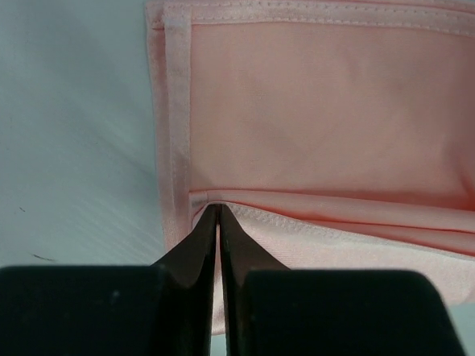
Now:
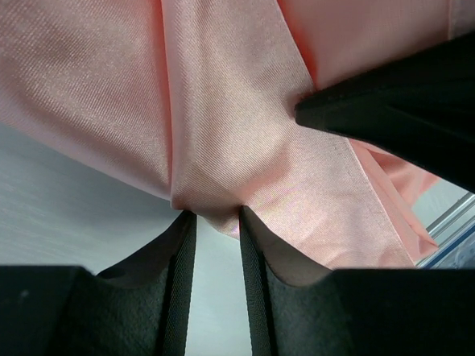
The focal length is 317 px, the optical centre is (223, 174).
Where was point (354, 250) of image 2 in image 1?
out of view
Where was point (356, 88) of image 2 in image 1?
moved
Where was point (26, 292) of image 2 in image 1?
on the gripper
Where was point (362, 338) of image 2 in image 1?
on the gripper
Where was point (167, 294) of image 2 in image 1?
on the gripper
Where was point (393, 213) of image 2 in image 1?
out of view
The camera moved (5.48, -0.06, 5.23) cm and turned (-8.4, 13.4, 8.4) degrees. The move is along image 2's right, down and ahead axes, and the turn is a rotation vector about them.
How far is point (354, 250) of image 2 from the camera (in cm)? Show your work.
Match in image 1: out of view, so can't triangulate
Depth: about 20.6 cm
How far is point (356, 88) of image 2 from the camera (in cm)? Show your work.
Match in image 1: it moved, so can't triangulate
Depth: about 9.7 cm
